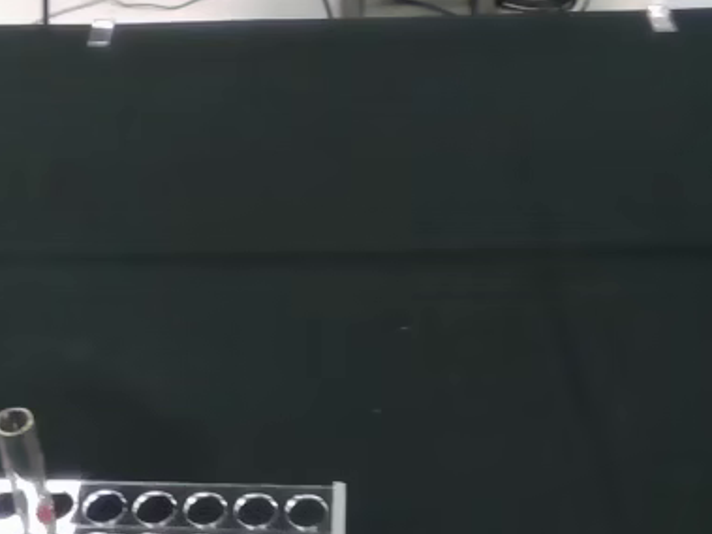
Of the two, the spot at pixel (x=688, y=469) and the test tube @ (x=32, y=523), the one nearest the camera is the test tube @ (x=32, y=523).
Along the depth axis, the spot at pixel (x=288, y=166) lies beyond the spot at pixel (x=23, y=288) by 0.116m.
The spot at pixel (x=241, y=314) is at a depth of 0.745m.
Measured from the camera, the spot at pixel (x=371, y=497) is 0.630m away.
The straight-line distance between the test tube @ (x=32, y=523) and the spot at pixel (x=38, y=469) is 0.029m.
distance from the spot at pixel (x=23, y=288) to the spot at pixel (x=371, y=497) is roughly 0.289m
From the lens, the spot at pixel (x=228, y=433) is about 0.664m away.
